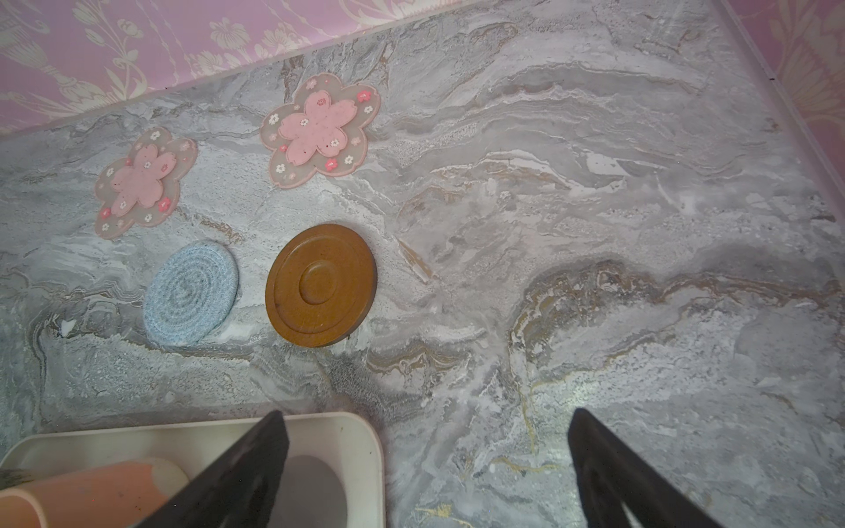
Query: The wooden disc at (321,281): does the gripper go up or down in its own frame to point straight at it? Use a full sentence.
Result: In the gripper frame, pointing straight at the wooden disc at (321,281) requires the gripper to move down.
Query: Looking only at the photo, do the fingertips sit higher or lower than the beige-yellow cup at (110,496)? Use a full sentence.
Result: In the photo, the fingertips appear higher than the beige-yellow cup at (110,496).
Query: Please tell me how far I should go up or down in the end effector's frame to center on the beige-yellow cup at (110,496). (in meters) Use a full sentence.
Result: For the arm to point straight at the beige-yellow cup at (110,496), its up/down shift in the gripper's own frame is 0.129 meters down.
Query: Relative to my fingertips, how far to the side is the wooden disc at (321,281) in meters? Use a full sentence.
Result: For the fingers to line up with the wooden disc at (321,281), the hand should shift 0.096 meters left.
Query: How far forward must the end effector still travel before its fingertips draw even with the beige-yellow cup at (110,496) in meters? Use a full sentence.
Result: Measured along the approach axis, the fingertips are short of the beige-yellow cup at (110,496) by 0.048 meters.
